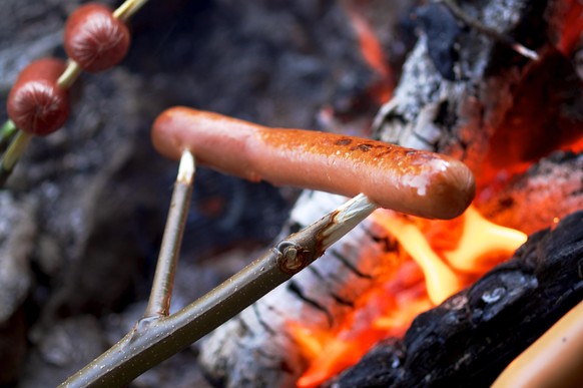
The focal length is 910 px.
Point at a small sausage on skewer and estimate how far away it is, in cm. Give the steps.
Pixel: (321, 161)
Edges: (155, 128), (474, 191)
Apparent size = sqrt((474 - 155)^2 + (191 - 128)^2) = 325 px
Physical size ≈ 12.5 cm
Distance = focal length * physical size / apparent size = 910 * 12.5 / 325 = 35.0 cm
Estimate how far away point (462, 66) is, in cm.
43.8
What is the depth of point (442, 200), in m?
0.306
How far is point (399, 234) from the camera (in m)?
0.423
